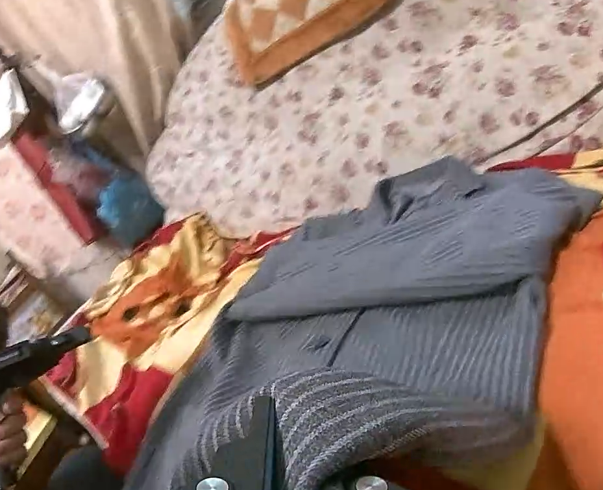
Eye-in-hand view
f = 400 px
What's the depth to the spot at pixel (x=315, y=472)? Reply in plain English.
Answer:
The spot at pixel (x=315, y=472) is at a depth of 3.2 inches.
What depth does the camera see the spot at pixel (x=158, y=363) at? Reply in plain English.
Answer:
The distance from the camera to the spot at pixel (x=158, y=363) is 22.5 inches.
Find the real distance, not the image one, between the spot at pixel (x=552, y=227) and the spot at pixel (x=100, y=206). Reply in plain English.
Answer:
The distance separating the spot at pixel (x=552, y=227) and the spot at pixel (x=100, y=206) is roughly 51.9 inches.
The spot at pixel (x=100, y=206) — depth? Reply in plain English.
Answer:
The z-distance from the camera to the spot at pixel (x=100, y=206) is 49.2 inches.
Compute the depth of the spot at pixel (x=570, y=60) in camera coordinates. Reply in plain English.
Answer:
The spot at pixel (x=570, y=60) is at a depth of 15.9 inches.
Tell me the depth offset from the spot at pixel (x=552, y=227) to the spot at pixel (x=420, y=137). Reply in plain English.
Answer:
Measured from the camera, the spot at pixel (x=420, y=137) sits behind the spot at pixel (x=552, y=227) by 11.9 inches.
